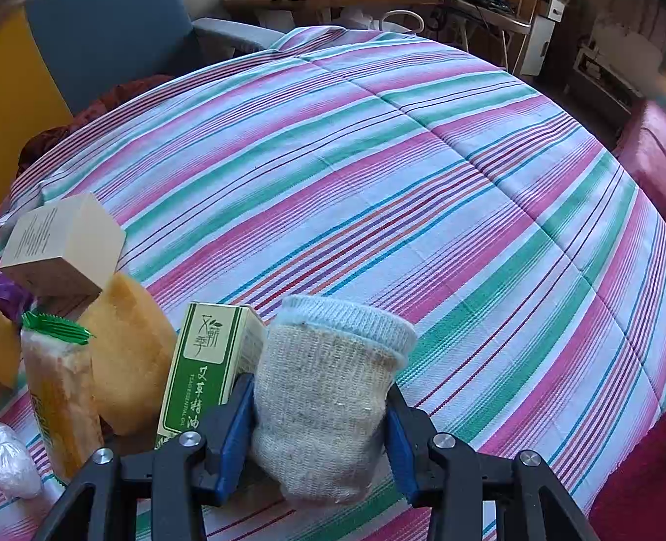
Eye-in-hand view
Depth reading at the beige carton at pixel (x=62, y=249)? Use millimetres. Answer: 119 mm
If you stretched a string from the green essential-oil box at pixel (x=209, y=367) straight to the beige carton at pixel (x=62, y=249), how long would it be? Use millimetres. Answer: 119 mm
From the camera's point of view, is the yellow sponge at pixel (x=131, y=352) more than 80 mm away? (yes/no) Answer: yes
